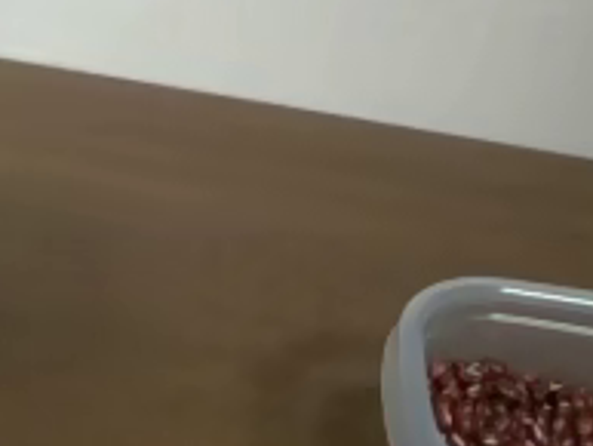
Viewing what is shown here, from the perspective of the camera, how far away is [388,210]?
1.765 feet

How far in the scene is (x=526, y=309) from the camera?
341 mm

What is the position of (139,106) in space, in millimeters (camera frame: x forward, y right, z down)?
(595, -96, -71)

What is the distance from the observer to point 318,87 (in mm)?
626

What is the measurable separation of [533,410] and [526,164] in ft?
1.024

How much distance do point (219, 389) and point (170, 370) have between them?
21 mm

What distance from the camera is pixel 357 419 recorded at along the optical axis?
0.386 meters

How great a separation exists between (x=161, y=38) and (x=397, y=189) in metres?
0.176

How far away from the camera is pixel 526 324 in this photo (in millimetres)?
342

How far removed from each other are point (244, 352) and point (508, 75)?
0.958 feet

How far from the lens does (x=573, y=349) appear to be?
1.137 ft

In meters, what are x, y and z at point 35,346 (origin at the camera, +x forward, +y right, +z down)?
(0.385, -0.104, 0.049)

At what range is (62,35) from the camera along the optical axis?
0.614 meters

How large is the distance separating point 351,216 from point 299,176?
4.4 centimetres

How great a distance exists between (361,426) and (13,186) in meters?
0.217

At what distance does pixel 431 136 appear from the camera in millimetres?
633

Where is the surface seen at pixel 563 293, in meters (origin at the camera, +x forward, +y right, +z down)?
(0.347, 0.087, 0.023)

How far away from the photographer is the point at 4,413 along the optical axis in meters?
0.349
